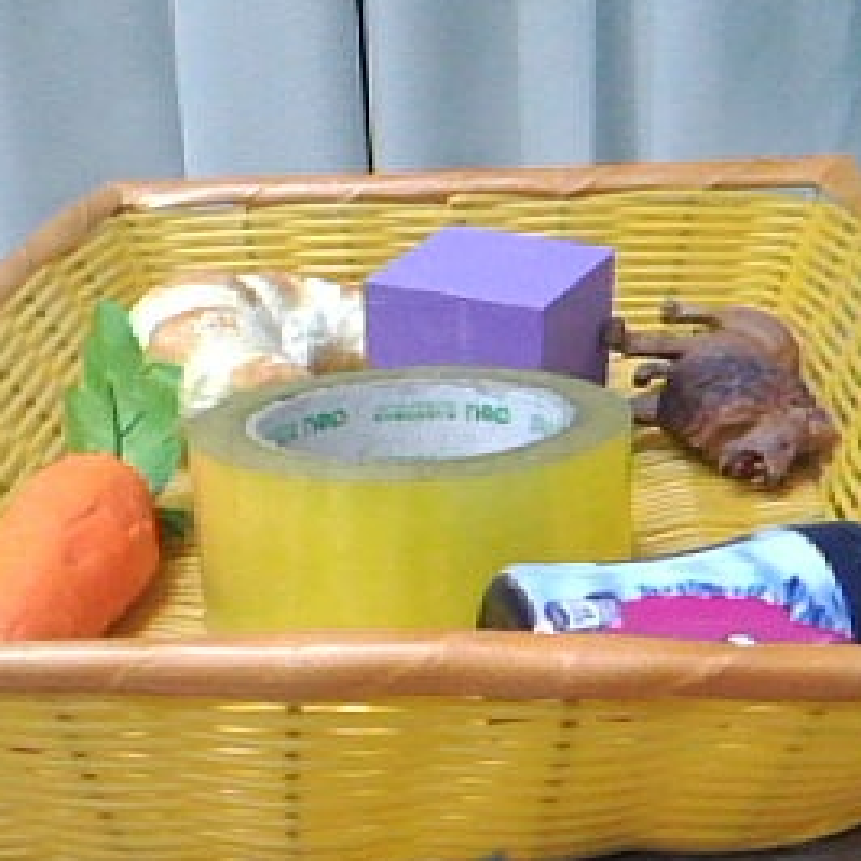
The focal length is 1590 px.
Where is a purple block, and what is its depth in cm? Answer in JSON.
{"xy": [490, 302], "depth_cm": 46.5}
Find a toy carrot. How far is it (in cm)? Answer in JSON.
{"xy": [69, 535], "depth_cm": 38.7}
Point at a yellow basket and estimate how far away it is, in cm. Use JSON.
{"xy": [380, 739], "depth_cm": 26.3}
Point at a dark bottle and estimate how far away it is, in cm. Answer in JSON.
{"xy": [716, 587], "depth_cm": 29.9}
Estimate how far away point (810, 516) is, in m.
0.46
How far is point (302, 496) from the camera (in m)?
0.35
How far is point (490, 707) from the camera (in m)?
0.26
